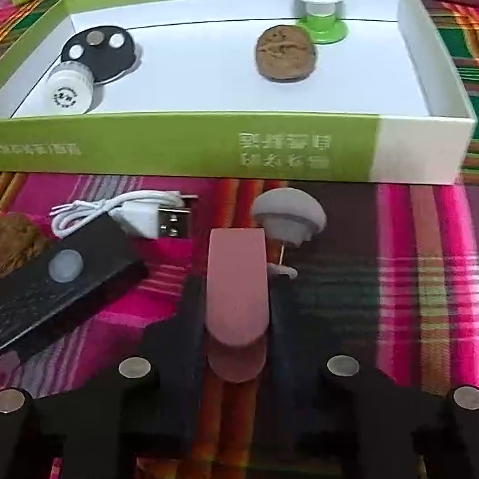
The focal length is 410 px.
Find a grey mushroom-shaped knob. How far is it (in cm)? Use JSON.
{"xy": [289, 213], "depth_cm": 13.7}
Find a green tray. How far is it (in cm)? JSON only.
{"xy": [209, 150], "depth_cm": 15.9}
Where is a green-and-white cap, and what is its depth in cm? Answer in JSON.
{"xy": [320, 12], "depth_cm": 22.4}
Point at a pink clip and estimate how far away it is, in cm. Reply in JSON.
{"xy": [237, 271], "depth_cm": 11.1}
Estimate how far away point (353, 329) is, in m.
0.124
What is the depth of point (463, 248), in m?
0.137
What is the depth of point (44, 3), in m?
0.370
